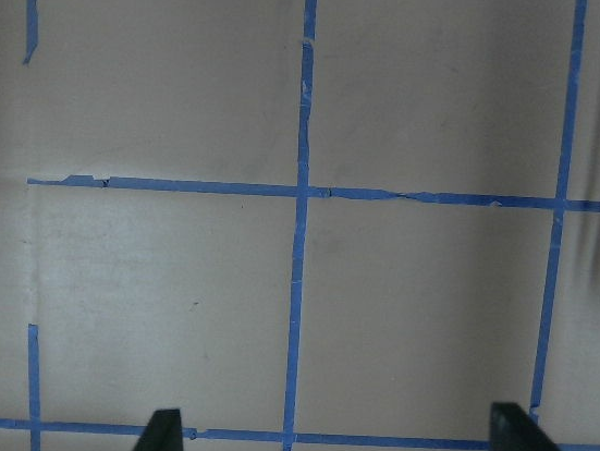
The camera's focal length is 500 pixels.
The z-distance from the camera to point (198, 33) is 439 mm.
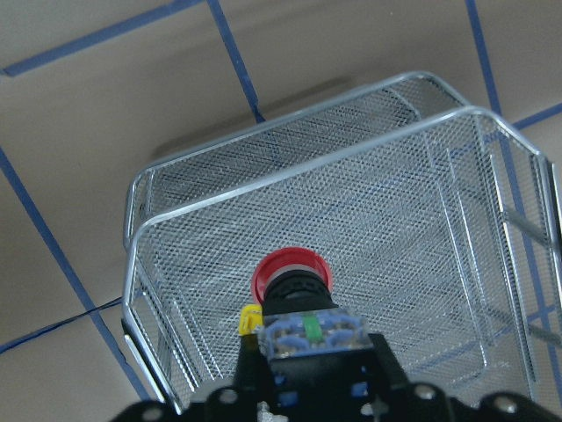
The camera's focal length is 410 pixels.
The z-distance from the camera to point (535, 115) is 435 mm.
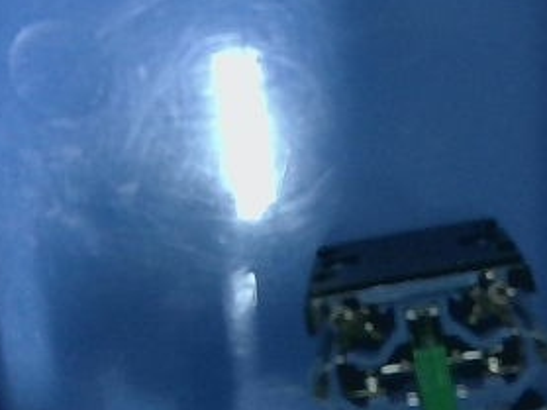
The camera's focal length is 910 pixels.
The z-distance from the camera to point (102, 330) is 169 mm.
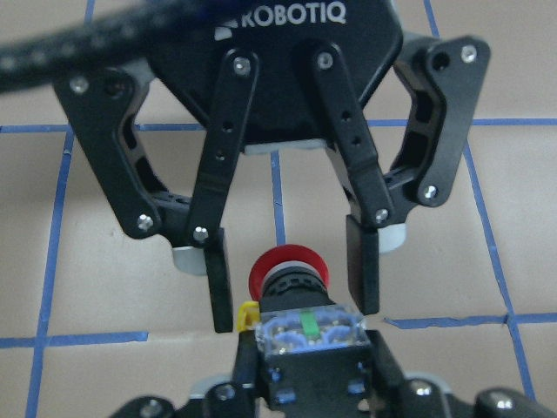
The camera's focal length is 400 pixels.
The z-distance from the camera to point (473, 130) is 506 mm.
